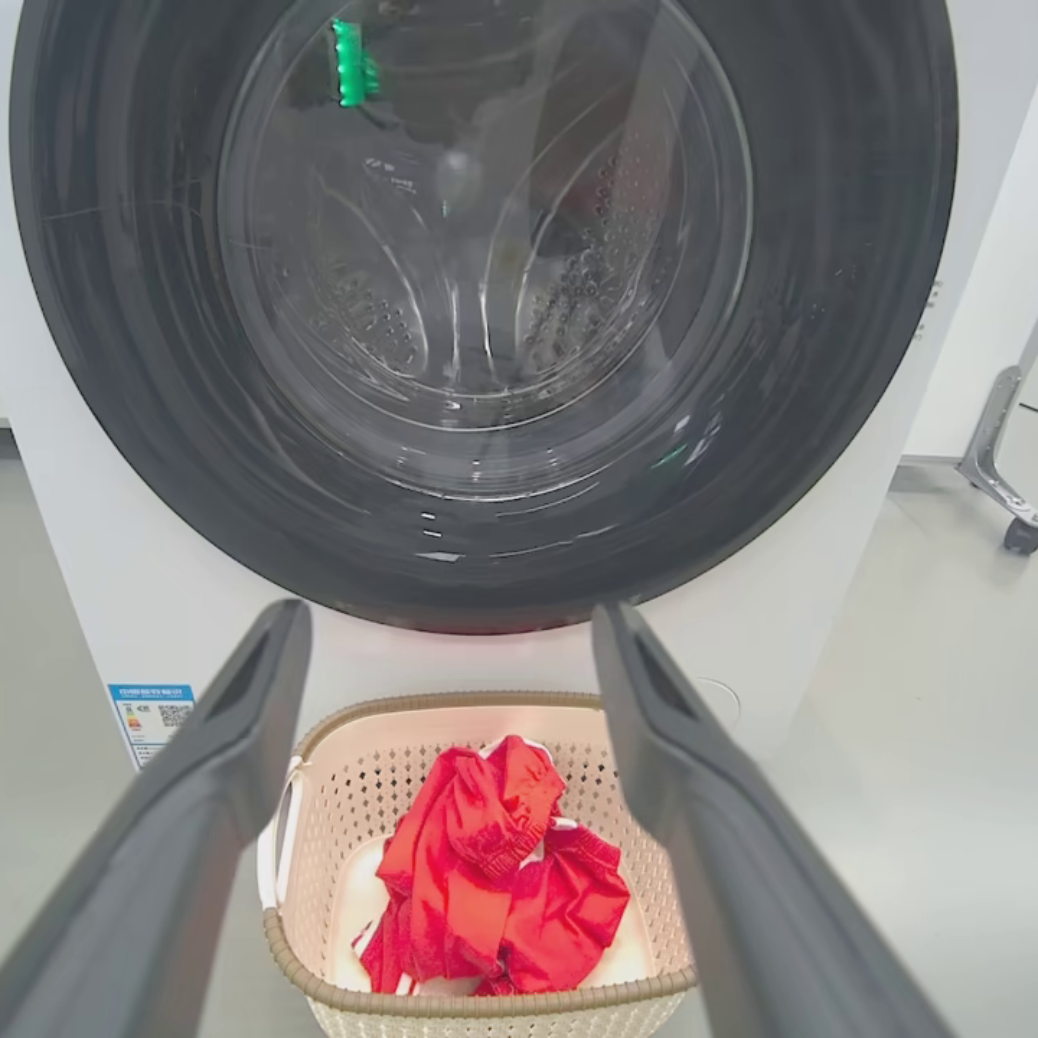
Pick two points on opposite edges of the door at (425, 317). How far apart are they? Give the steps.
Physical size ≈ 45.4 cm
Endpoints: (48, 317), (916, 317)
Size in pixels = 916 − 48 = 868 px
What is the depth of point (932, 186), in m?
0.33
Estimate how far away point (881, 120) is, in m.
0.32
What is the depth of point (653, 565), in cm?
44.2
